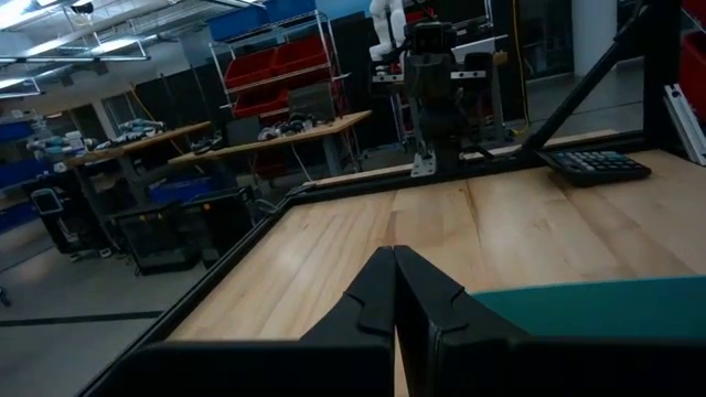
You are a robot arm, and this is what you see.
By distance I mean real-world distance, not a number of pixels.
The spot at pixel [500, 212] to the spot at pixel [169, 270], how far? The segment joining the spot at pixel [500, 212] and the spot at pixel [169, 270] has a length of 2.82 meters.
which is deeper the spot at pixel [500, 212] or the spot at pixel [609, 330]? From the camera's viewpoint, the farther of the spot at pixel [500, 212] and the spot at pixel [609, 330] is the spot at pixel [500, 212].
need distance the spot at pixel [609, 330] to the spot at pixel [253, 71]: The real-world distance between the spot at pixel [609, 330] and the spot at pixel [253, 71] is approximately 3.78 meters.
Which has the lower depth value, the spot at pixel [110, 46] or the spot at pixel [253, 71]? Looking at the spot at pixel [110, 46] and the spot at pixel [253, 71], the camera sits closer to the spot at pixel [253, 71].
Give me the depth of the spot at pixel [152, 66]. From the viewpoint of this photo, the spot at pixel [152, 66] is 4.58 meters away.
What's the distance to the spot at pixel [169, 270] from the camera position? Relative to the camera, the spot at pixel [169, 270] sits at a depth of 2.76 meters.
